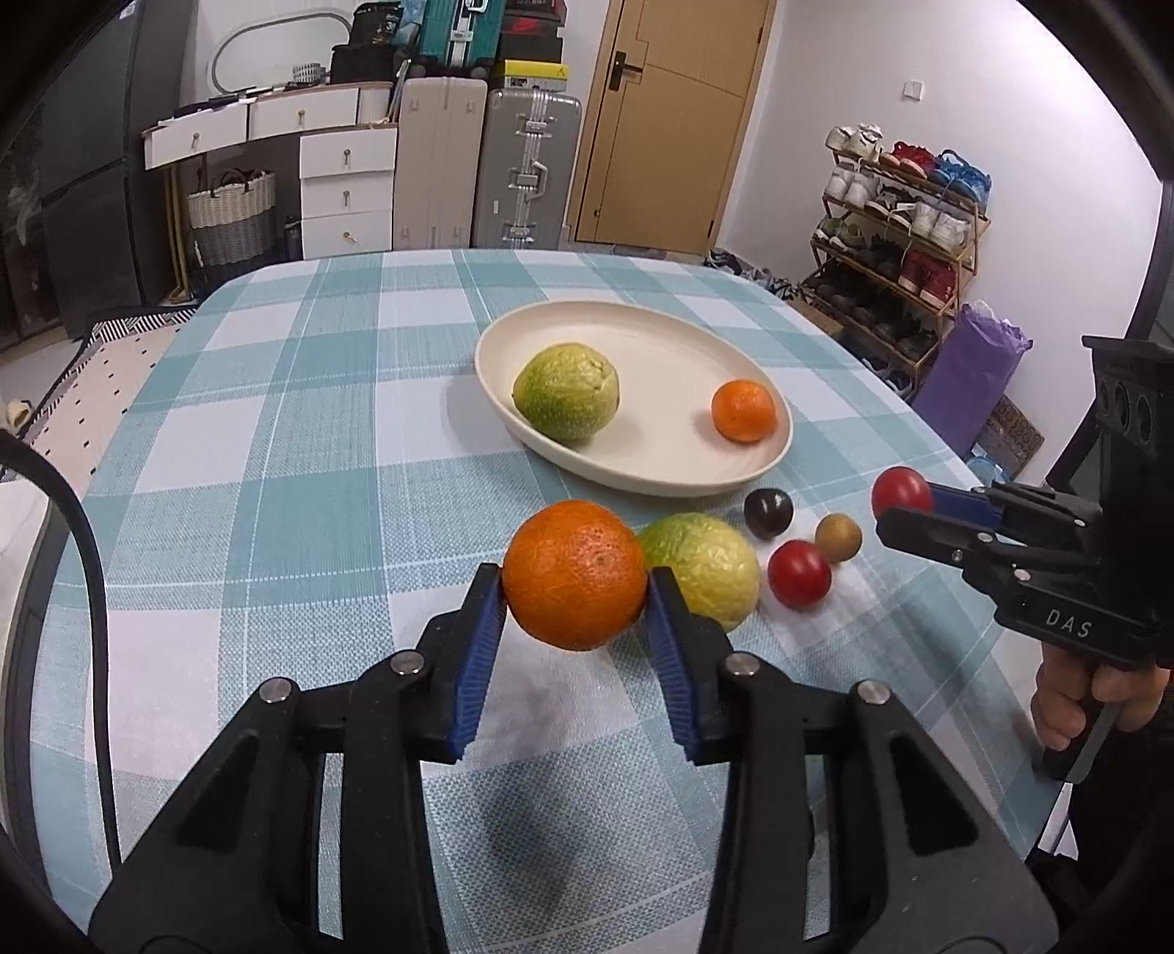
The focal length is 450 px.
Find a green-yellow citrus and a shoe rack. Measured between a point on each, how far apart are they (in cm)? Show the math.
Green-yellow citrus: pixel (567, 391), depth ≈ 20.8 cm
Shoe rack: pixel (902, 236), depth ≈ 120.4 cm
Gap in the image plane ≈ 146.7 cm
Depth gap = 120.4 − 20.8 = 99.6 cm
Distance = √(gap in the image plane² + depth gap²) = √(146.7² + 99.6²) = 177.3 cm
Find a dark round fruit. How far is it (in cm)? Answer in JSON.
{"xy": [769, 514], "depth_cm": 20.4}
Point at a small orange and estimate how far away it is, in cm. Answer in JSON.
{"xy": [743, 412], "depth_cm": 25.1}
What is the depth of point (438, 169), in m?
1.268
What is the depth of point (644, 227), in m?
2.185
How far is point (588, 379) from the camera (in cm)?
20.9
